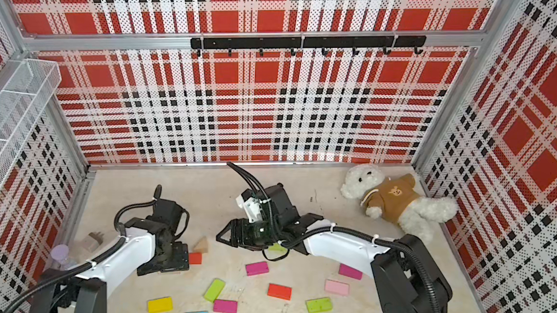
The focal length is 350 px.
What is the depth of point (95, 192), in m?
1.178
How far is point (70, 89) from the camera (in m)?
1.041
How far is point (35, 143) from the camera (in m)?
1.010
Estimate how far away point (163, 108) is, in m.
1.112
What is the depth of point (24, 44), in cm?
90.4
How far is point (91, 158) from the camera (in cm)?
126.1
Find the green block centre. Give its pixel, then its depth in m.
(216, 287), 0.941 m
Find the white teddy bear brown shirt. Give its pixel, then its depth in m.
(396, 201), 1.030 m
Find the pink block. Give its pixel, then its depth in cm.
(337, 288), 94.6 cm
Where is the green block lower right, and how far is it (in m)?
(320, 305), 0.903 m
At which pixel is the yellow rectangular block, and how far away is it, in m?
(161, 305), 0.911 m
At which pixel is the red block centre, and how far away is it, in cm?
(273, 290), 93.9 cm
